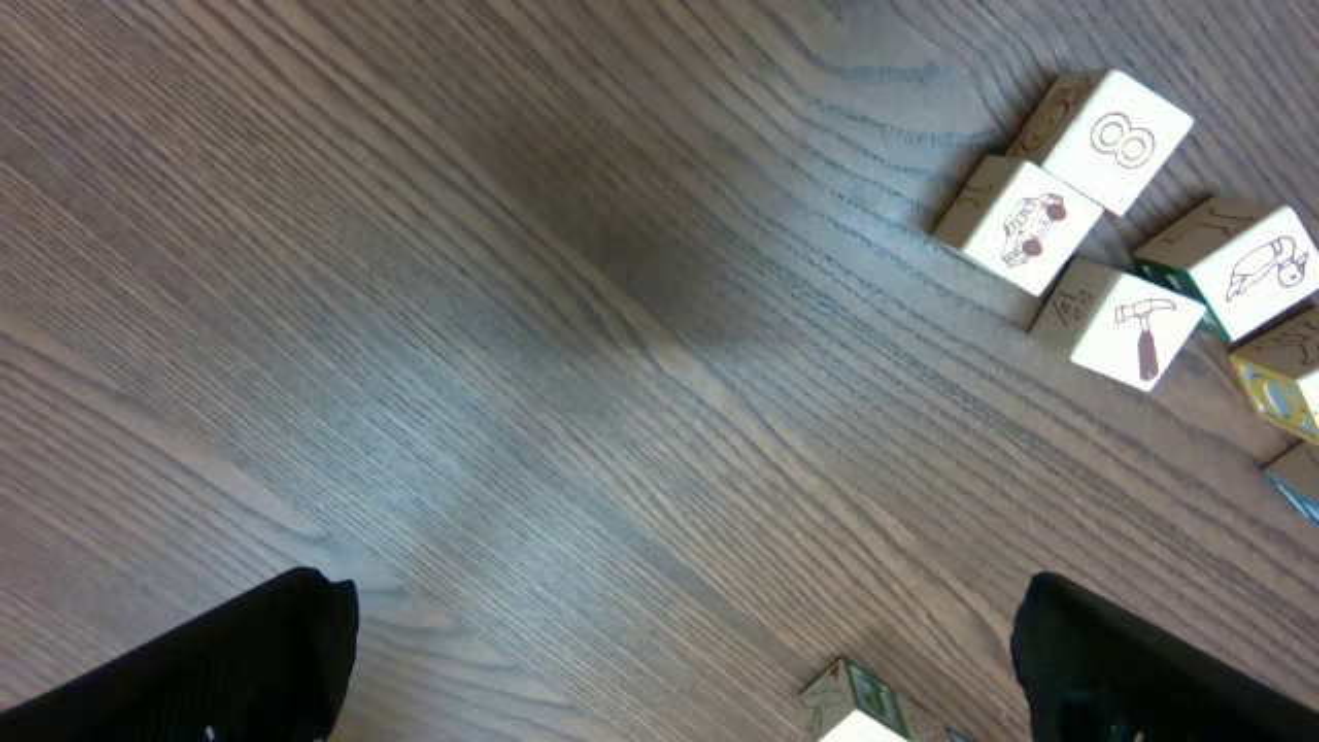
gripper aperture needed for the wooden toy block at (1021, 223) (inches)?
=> Approximately 1.5 inches
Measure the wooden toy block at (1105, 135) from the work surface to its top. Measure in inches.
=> Approximately 1.2 inches
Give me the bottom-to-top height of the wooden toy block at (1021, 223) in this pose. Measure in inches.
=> Approximately 1.2 inches
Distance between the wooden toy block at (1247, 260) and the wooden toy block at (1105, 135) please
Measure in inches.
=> Approximately 2.4 inches
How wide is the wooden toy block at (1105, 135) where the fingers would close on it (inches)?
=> Approximately 1.5 inches
